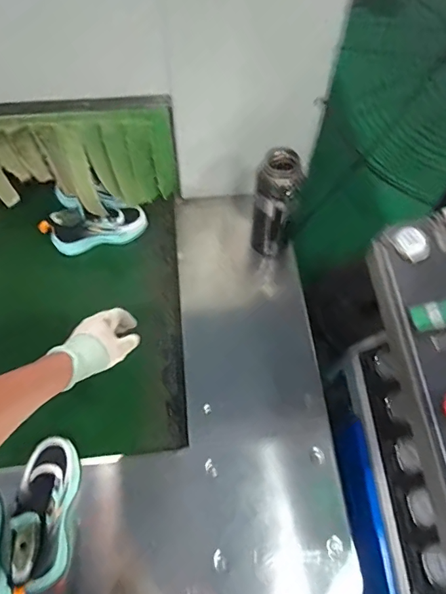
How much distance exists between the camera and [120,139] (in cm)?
82.8

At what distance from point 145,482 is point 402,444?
1.450 feet

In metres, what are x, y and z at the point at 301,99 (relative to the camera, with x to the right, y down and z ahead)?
(0.140, -0.353, 0.783)

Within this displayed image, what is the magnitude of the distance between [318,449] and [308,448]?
16 mm

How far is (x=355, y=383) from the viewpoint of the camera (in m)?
0.88

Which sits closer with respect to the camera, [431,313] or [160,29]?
[431,313]

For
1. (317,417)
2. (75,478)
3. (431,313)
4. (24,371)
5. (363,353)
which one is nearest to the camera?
(24,371)

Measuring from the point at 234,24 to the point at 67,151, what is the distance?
1.243 ft

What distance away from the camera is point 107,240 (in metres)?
0.93

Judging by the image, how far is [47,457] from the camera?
66.6 cm

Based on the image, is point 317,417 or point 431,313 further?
point 317,417

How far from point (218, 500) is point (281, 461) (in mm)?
121

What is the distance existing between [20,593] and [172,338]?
1.460 feet

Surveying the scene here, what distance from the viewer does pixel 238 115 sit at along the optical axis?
0.81m

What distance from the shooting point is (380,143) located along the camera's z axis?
101.9 cm

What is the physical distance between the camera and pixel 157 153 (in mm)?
871

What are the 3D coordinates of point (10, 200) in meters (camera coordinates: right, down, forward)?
(-0.444, -0.201, 0.918)

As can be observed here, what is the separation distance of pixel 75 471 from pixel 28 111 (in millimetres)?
608

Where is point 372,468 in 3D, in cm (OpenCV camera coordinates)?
(28.1, 32.3, 82.6)

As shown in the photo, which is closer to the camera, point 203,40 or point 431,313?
point 431,313

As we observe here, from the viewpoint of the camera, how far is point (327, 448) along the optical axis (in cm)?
72.6

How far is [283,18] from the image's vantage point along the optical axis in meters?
0.67

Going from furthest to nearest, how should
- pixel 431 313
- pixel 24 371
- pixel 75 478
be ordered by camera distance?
1. pixel 75 478
2. pixel 431 313
3. pixel 24 371
